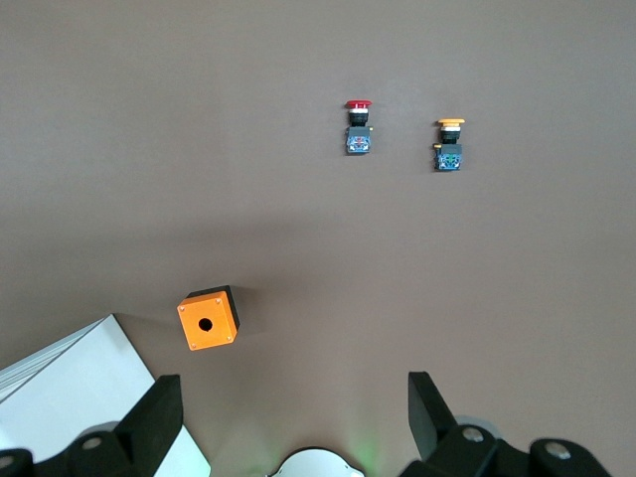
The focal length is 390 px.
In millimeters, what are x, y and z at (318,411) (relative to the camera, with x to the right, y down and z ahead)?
(-3, 318, 708)

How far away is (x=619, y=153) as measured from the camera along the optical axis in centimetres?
61.1

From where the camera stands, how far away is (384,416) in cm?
71.2

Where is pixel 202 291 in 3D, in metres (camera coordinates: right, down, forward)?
(-0.201, 0.088, 0.653)

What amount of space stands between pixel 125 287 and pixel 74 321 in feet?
0.377

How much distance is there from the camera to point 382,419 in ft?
2.338

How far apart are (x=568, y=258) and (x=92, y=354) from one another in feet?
2.555

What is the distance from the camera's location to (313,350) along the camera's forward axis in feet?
2.232

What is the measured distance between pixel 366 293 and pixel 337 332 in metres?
0.086

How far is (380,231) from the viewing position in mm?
635

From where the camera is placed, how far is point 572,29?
57.1cm

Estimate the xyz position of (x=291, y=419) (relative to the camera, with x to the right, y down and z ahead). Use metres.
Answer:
(-0.053, 0.334, 0.711)

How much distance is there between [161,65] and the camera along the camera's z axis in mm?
576

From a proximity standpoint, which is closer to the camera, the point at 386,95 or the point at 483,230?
the point at 386,95

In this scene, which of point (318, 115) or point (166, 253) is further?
point (166, 253)

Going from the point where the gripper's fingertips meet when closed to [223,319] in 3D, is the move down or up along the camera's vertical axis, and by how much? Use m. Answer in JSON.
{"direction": "down", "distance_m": 0.065}

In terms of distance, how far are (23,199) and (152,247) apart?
218 millimetres

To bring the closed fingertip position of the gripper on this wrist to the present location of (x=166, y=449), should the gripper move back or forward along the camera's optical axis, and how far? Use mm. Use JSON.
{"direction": "back", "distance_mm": 31}

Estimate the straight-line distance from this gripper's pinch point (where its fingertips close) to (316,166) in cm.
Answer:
48.2

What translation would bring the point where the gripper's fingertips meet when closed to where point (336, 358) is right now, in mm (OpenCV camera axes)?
(39, 151, 520)

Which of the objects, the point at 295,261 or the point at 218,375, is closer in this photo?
the point at 295,261

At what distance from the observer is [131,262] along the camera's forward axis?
64.2 cm

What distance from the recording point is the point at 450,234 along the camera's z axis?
25.09 inches

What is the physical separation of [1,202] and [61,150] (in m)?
0.135

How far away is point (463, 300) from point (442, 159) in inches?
9.76
